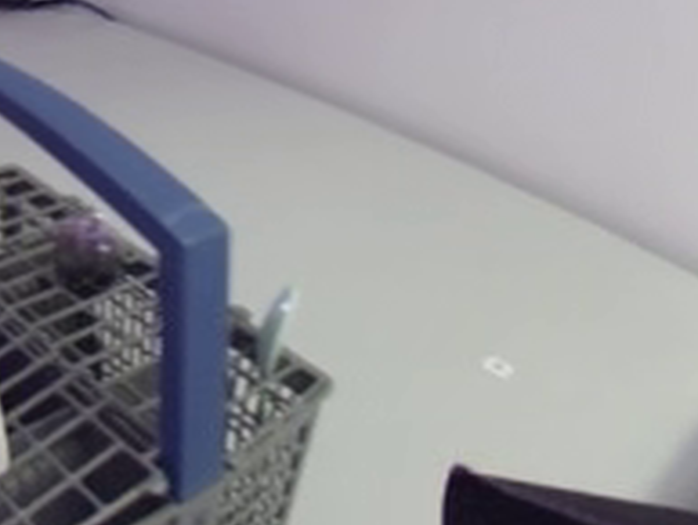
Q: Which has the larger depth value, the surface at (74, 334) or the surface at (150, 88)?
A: The surface at (150, 88).
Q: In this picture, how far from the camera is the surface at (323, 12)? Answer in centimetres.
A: 83.8 centimetres.
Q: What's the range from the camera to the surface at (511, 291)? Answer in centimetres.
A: 60.9 centimetres.
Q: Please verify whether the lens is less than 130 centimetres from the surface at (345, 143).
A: Yes.
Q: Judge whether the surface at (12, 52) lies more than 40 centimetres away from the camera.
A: Yes.
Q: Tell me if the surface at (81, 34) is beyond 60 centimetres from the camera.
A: Yes.
